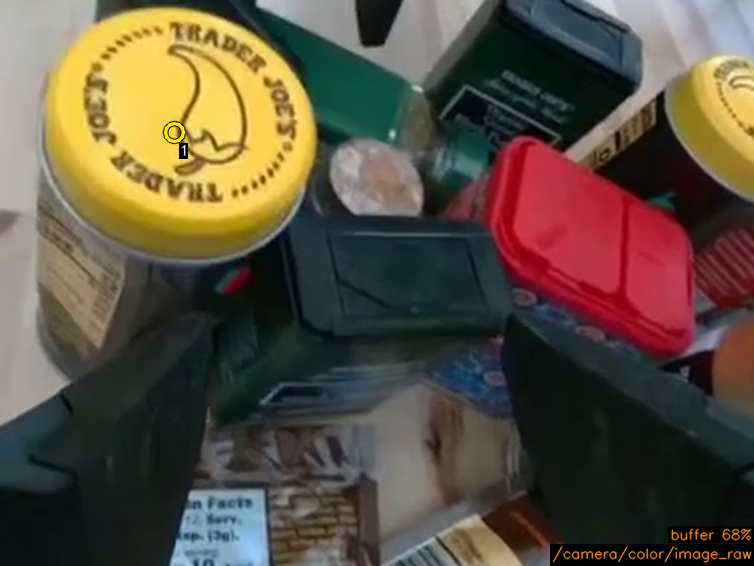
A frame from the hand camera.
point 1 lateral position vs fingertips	Left: 0.033 m.
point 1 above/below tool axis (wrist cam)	Up: 0.033 m.
